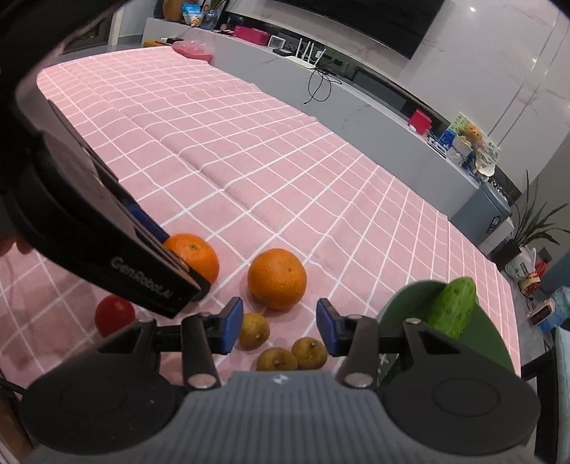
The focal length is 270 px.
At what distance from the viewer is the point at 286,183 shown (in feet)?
1.09

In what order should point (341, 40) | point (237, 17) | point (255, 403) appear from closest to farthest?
1. point (255, 403)
2. point (341, 40)
3. point (237, 17)

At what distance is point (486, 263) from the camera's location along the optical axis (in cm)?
43.8

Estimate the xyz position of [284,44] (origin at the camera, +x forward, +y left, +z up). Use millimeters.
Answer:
(1571, -19, 1444)

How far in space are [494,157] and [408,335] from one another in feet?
6.25

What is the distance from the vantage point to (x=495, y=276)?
0.42 meters

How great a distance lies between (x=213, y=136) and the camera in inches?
13.44

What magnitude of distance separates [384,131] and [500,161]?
2.906ft

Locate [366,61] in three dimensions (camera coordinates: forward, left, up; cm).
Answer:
(142.3, -56.5, 120.3)

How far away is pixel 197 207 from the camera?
0.25 m

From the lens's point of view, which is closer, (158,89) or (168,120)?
(168,120)

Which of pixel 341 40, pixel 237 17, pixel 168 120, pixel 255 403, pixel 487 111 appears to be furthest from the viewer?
pixel 237 17

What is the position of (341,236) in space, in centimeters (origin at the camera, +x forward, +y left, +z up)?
(30.3, -6.9, 0.6)

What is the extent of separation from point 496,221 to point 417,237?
1.22 metres

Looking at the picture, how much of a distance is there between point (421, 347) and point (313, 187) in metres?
0.30

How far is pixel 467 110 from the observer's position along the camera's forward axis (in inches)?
49.61

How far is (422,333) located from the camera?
3.12 inches

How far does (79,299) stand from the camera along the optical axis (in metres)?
0.15

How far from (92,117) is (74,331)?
0.31m

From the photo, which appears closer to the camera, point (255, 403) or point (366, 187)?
point (255, 403)

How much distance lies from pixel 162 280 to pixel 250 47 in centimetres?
194.3

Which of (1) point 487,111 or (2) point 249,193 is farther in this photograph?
(1) point 487,111

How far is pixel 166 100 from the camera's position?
0.37 metres
